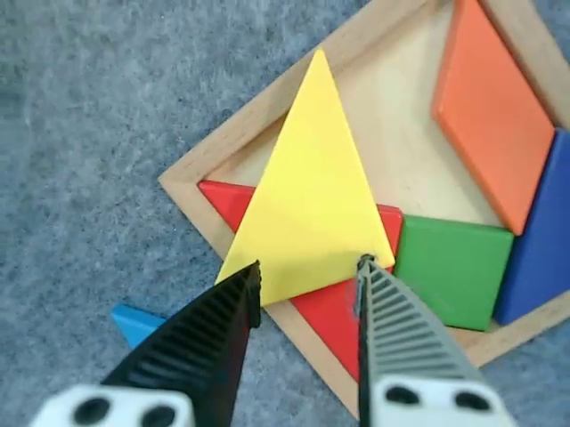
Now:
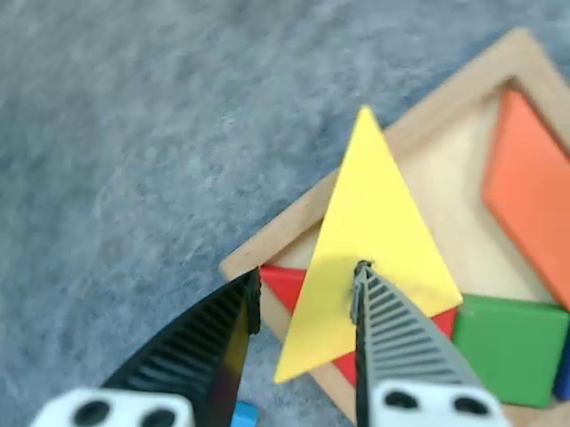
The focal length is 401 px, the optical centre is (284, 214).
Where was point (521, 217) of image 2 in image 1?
[468, 130]
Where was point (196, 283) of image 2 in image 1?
[136, 198]
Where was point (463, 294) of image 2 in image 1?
[408, 214]
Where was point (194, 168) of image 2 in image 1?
[131, 72]
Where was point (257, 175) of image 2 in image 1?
[199, 83]
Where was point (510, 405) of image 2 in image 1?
[450, 328]
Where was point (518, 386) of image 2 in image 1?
[458, 308]
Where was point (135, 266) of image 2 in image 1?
[70, 180]
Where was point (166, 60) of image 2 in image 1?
out of view
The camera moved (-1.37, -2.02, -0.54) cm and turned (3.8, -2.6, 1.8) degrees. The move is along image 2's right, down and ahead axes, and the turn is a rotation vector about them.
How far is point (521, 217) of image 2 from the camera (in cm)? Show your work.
Match in image 1: (468, 130)
Lens distortion: small
With the camera's turn undone = (468, 130) rotated by (-3.8, 2.6, -1.8) degrees = (486, 150)
Disparity in y = 150 - 217 = -67 px
Pixels from centre = 150 - 214 = -64 px
Depth = (focal length · move down - pixels from centre · move ahead) / disparity = (401 · (-2.02) - (-64) · (-0.54)) / (-67) = (-810.02 - 34.56) / (-67) = -844.58 / (-67) = 12.6 cm
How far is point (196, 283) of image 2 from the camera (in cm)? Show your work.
Match in image 1: (136, 198)
Lens distortion: small
With the camera's turn undone = (136, 198) rotated by (-3.8, 2.6, -1.8) degrees = (156, 229)
Disparity in y = 229 - 283 = -54 px
Pixels from centre = 229 - 214 = 15 px
Depth = (focal length · move down - pixels from centre · move ahead) / disparity = (401 · (-2.02) - 15 · (-0.54)) / (-54) = (-810.02 - (-8.1)) / (-54) = -801.92 / (-54) = 14.9 cm
